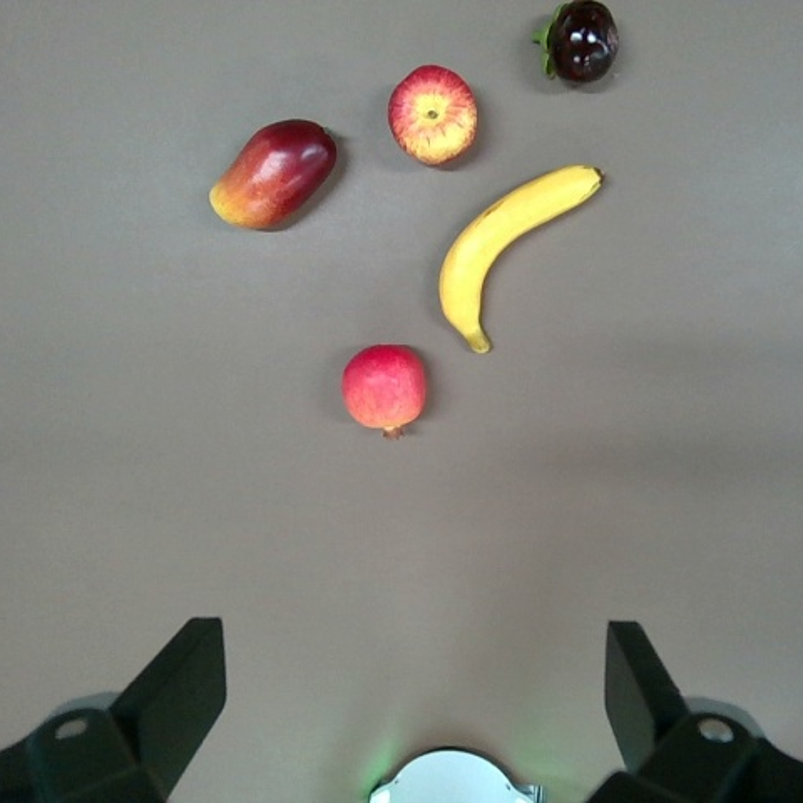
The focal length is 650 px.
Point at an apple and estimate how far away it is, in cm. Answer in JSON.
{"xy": [434, 104], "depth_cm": 51.9}
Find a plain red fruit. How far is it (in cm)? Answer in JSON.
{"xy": [385, 385], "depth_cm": 57.3}
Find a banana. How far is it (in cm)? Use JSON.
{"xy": [559, 191], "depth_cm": 55.4}
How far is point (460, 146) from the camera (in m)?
0.533
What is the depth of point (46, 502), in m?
0.689
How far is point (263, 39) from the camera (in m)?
0.572
